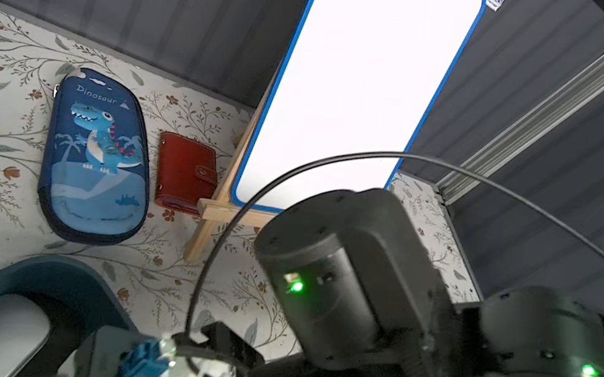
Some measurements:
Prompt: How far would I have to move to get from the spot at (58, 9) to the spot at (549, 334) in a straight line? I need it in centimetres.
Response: 65.4

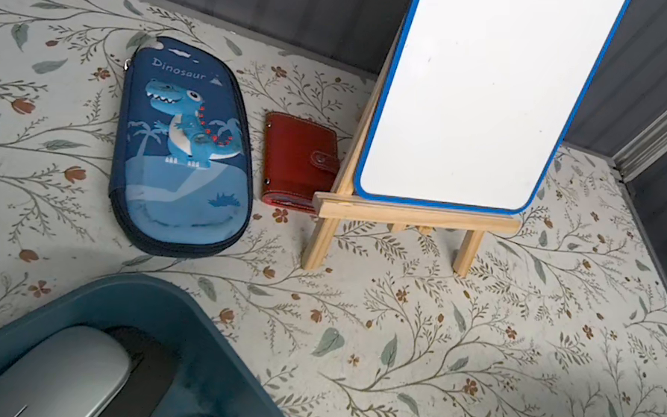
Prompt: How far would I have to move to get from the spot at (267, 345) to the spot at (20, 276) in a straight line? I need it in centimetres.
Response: 17.9

